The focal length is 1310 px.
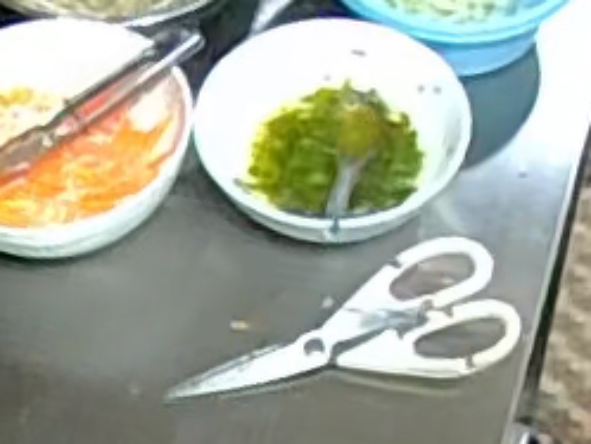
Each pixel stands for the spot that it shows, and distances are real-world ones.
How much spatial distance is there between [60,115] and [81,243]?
0.289 feet

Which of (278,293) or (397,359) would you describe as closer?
(397,359)

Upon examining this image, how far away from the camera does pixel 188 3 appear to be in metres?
0.922

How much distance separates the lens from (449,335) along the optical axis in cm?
81.6

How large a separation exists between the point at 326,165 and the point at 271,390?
0.538ft

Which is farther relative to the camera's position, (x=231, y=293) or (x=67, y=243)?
(x=231, y=293)

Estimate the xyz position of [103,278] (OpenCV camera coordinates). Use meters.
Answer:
(-0.130, 0.038, 0.906)

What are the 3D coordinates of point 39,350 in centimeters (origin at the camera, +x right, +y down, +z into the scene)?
(-17.3, 8.6, 90.7)

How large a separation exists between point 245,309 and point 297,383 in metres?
0.110

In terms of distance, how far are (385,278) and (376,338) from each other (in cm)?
4.1

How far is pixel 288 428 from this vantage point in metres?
0.820

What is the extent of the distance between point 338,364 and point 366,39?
0.230 m

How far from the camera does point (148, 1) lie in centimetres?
96.5

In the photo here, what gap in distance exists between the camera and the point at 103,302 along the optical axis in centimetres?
91.0

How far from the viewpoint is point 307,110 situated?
917 mm

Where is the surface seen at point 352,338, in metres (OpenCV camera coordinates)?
(0.035, 0.072, 0.816)

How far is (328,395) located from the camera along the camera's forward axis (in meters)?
0.816

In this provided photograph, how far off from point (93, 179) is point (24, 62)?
0.094 metres

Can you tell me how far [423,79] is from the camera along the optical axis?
891mm

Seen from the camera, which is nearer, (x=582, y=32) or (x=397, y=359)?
(x=397, y=359)

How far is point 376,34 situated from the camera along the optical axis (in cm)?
89.2
